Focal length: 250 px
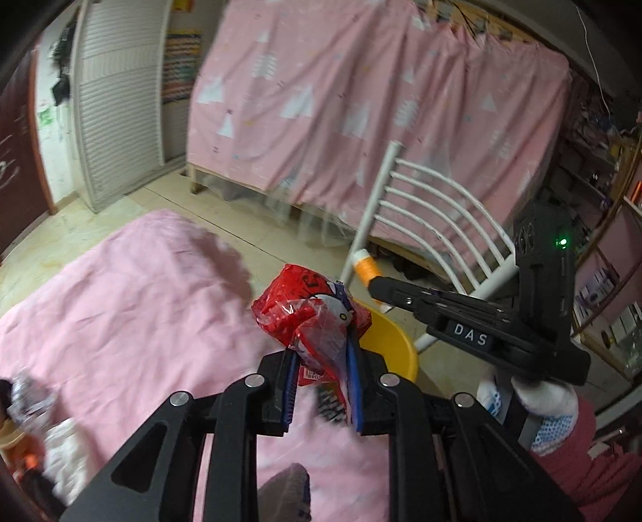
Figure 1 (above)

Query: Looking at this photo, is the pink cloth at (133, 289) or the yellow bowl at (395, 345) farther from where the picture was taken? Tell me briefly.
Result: The yellow bowl, it's more distant.
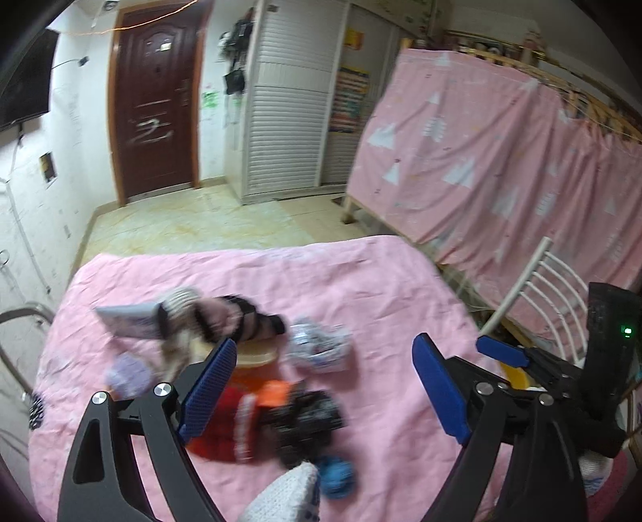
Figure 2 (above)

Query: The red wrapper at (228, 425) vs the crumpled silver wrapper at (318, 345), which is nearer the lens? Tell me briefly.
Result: The red wrapper sits closer.
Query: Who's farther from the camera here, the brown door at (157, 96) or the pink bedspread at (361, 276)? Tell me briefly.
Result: The brown door sits farther back.
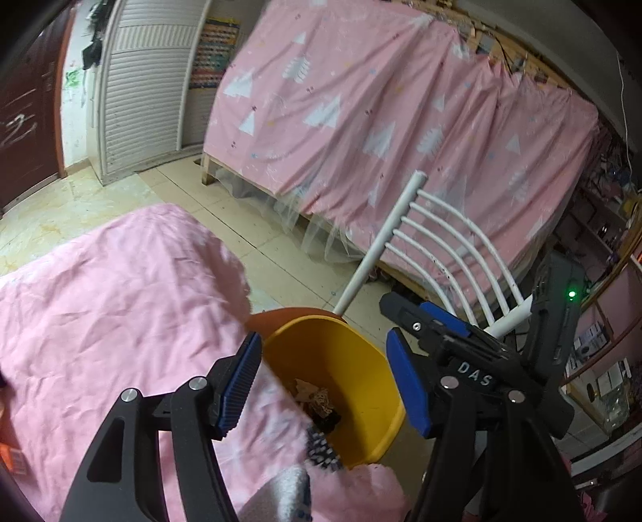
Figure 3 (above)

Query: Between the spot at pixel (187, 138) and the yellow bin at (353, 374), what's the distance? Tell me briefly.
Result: About 231.0 cm, straight-line.
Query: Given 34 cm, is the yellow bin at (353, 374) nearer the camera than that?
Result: No
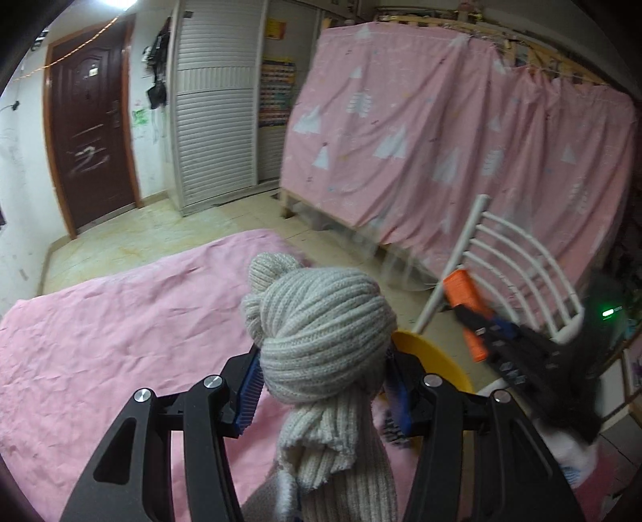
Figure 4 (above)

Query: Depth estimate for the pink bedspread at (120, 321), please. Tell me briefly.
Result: The depth is 21.4 cm.
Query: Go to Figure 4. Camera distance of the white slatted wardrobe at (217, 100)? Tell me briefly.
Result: It's about 143.2 cm away.
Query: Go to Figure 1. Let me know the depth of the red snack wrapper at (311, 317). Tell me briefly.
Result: Somewhere near 10.3 cm.
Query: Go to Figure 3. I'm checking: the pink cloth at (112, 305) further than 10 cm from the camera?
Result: Yes
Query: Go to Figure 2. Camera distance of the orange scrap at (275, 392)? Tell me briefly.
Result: Somewhere near 18.0 cm.
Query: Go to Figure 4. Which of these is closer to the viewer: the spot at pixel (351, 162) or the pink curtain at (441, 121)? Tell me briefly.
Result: It's the pink curtain at (441, 121).
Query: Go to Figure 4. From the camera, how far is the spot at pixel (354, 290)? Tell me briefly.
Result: 8.2 cm, roughly.
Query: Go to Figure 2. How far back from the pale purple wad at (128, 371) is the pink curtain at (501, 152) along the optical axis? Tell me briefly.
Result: That's about 79.2 cm.
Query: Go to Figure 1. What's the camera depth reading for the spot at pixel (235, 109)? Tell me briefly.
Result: 112.0 cm or so.
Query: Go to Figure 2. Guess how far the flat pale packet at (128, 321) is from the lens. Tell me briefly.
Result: Its depth is about 16.3 cm.
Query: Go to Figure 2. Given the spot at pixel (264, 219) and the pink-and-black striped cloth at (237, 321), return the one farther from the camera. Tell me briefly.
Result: the spot at pixel (264, 219)
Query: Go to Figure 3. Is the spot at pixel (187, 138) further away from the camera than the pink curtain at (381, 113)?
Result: Yes
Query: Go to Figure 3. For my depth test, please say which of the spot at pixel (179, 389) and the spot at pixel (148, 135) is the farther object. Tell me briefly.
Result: The spot at pixel (148, 135) is further away.
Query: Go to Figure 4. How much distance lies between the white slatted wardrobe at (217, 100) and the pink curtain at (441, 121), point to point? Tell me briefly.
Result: approx 159.4 cm
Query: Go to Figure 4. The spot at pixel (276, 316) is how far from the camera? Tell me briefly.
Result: Roughly 8.4 cm.
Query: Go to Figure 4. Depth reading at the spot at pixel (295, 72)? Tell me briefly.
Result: Somewhere near 173.8 cm.
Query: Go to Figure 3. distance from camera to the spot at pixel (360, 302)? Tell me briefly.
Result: Roughly 133.9 cm from the viewpoint.
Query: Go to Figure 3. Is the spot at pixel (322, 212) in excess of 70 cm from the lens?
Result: Yes
